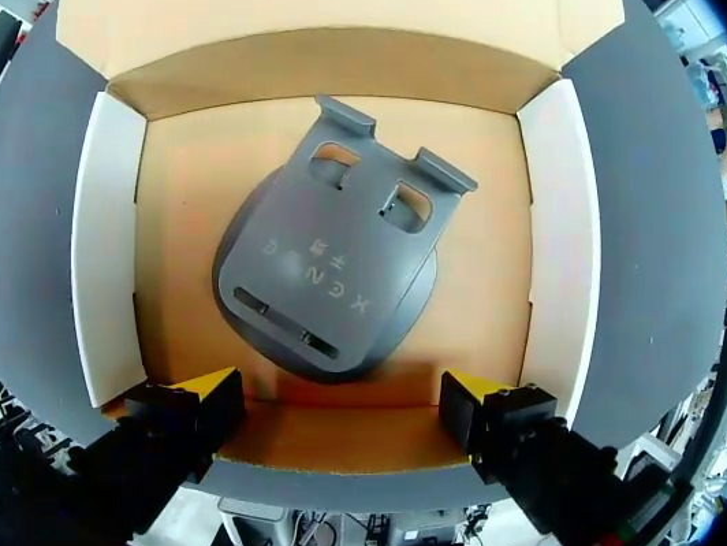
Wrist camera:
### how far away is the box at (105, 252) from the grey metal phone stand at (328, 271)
My estimate is 10.0 cm.

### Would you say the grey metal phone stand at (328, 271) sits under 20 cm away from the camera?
Yep

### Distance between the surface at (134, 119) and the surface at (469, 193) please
My estimate is 15.5 cm.

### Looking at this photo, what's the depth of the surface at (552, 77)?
That's 7.3 cm.

